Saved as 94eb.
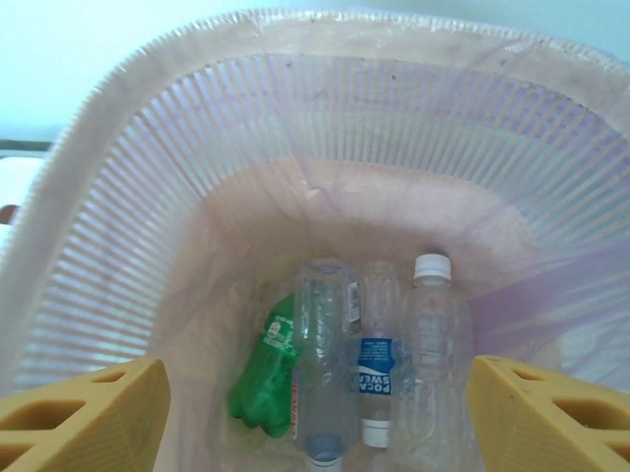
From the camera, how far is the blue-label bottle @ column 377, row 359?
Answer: 33 cm
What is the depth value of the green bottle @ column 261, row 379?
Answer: 34 cm
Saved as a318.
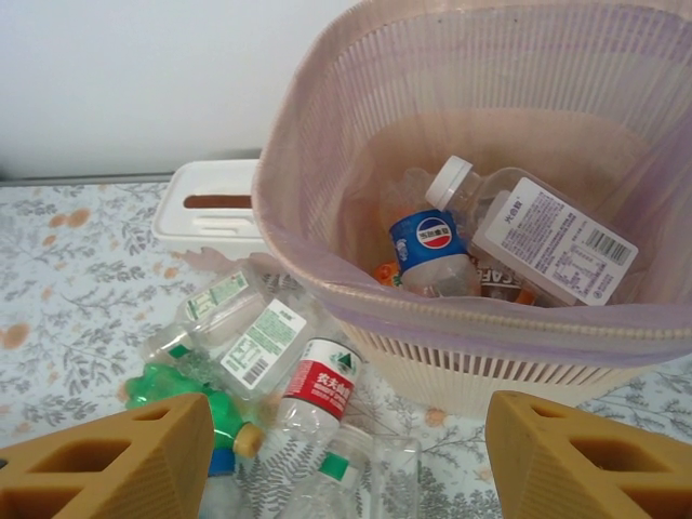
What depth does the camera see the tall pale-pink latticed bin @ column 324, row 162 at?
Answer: 31 cm
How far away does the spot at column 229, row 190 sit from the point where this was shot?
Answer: 53 cm
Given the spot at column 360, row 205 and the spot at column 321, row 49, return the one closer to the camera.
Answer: the spot at column 321, row 49
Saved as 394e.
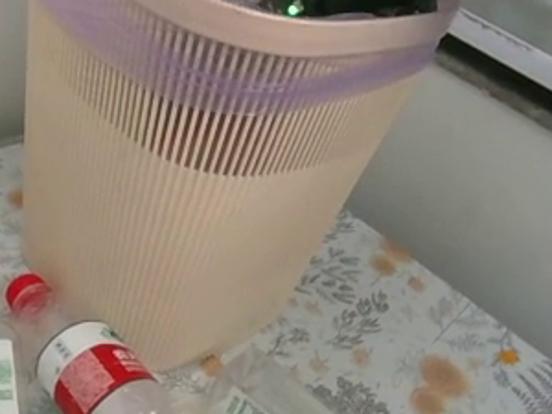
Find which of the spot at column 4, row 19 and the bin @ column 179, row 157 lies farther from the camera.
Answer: the spot at column 4, row 19
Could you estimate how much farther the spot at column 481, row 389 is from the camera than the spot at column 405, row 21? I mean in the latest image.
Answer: 23 cm
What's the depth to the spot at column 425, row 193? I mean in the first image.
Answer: 27 cm
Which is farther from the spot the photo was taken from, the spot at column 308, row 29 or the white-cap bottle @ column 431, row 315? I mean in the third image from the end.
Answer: the white-cap bottle @ column 431, row 315
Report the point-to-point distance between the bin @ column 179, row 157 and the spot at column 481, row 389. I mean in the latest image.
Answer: 38 cm
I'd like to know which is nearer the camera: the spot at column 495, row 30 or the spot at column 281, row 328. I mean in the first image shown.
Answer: the spot at column 495, row 30
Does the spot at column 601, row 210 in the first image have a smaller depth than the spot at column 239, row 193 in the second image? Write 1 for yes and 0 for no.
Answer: 1
